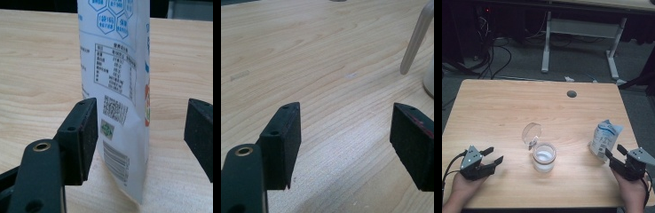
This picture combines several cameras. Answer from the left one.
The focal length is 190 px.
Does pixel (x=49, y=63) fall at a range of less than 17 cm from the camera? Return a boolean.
False
